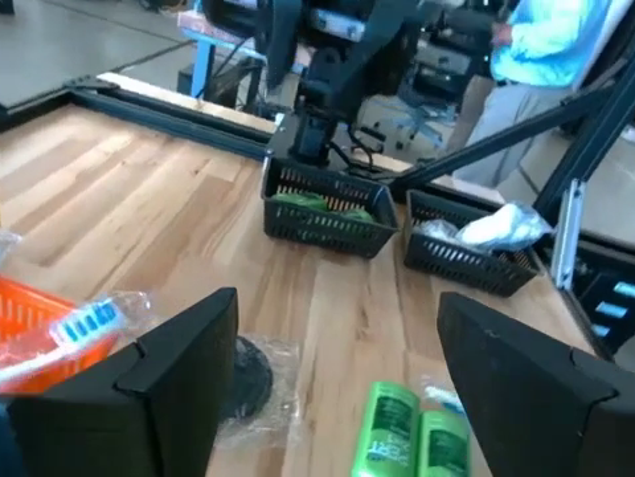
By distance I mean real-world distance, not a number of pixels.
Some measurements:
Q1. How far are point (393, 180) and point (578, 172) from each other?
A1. Looks like 0.253 m.

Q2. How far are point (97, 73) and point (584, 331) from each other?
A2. Looks like 3.325 m.

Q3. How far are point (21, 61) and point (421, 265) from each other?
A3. Looks like 3.313 m.

